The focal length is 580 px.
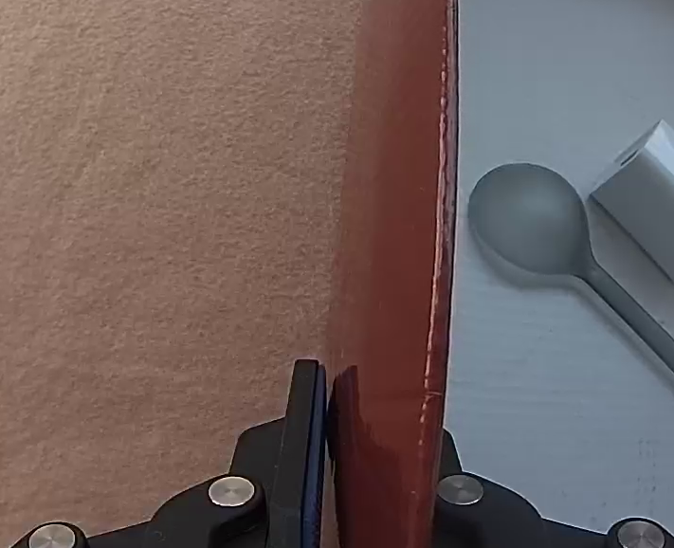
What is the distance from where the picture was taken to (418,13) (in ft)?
0.28

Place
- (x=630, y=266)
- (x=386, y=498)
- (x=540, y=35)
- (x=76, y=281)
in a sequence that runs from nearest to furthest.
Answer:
(x=386, y=498) < (x=76, y=281) < (x=630, y=266) < (x=540, y=35)

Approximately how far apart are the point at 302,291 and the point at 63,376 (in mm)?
75

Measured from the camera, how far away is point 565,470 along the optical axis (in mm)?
163

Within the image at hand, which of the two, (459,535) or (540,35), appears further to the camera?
(540,35)

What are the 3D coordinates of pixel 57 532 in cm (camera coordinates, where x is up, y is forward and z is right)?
(-3.7, 7.0, -3.9)

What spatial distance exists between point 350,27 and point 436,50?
13.1cm

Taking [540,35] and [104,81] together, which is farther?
[540,35]

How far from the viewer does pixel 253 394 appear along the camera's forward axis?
0.525 feet

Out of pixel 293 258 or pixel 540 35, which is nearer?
pixel 293 258

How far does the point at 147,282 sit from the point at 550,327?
123 millimetres

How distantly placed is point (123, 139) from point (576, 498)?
18.2 cm

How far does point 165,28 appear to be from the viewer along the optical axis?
0.19 m

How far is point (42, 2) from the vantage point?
18.4 centimetres

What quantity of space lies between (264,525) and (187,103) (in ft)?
0.47

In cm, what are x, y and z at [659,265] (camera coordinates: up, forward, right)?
(0.1, 18.6, 11.5)

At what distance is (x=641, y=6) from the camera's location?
0.718 feet

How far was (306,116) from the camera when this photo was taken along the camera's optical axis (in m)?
0.18

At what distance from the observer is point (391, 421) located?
0.07 meters

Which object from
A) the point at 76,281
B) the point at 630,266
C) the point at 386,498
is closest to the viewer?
the point at 386,498

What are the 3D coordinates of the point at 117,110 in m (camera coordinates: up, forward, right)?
(0.053, 0.177, -0.073)

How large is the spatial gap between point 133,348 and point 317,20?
12.8 centimetres

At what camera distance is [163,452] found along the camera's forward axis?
15.3 cm
